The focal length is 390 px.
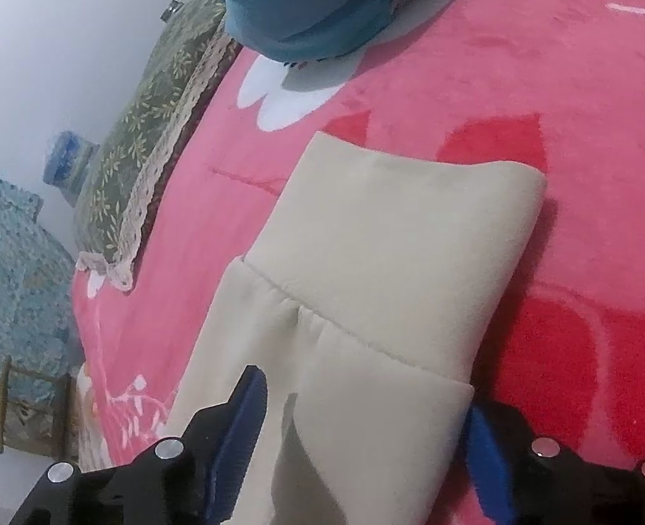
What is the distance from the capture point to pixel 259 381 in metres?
0.109

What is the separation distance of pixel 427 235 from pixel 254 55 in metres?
0.350

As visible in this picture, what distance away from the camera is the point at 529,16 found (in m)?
0.122

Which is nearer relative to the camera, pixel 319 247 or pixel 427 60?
pixel 319 247

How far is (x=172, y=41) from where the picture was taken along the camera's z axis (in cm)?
47.1

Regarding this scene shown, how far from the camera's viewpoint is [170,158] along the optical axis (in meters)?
0.393

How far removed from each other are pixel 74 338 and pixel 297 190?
197.7cm

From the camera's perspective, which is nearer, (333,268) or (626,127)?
(626,127)

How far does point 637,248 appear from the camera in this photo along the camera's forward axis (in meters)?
0.072

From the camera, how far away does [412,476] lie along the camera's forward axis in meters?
0.085

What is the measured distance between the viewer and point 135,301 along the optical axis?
0.331 meters

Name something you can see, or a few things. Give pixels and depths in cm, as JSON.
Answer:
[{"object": "green pillow", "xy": [146, 136], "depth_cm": 40.3}]

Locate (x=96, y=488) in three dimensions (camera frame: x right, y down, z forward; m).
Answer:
(-0.050, 0.048, 0.064)

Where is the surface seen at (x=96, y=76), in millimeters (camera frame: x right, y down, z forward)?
(-1037, -839, 1426)

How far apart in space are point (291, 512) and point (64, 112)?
1902 mm

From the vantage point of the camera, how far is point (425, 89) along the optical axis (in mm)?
151

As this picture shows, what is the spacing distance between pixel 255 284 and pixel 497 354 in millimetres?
92

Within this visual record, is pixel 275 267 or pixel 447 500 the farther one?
pixel 275 267
